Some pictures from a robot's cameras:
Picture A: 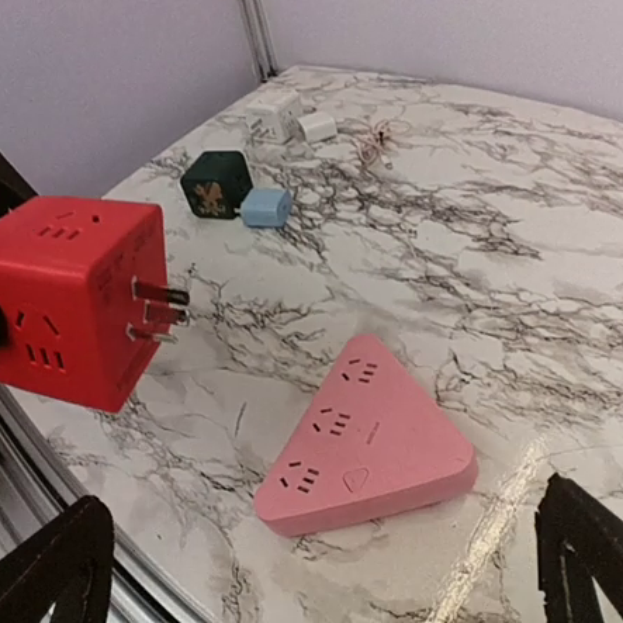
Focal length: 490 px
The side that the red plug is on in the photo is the left.
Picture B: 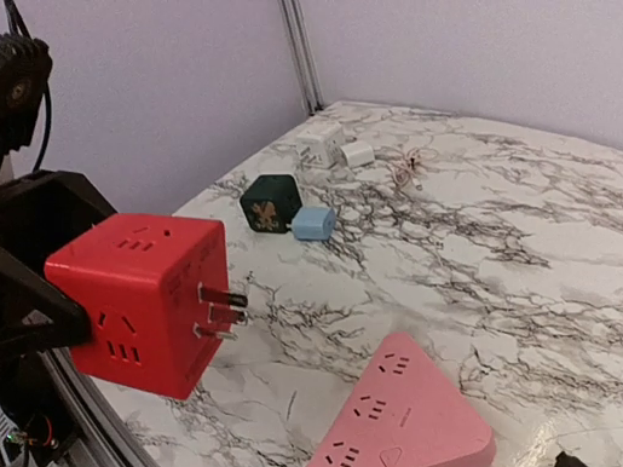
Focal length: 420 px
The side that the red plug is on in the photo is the left.
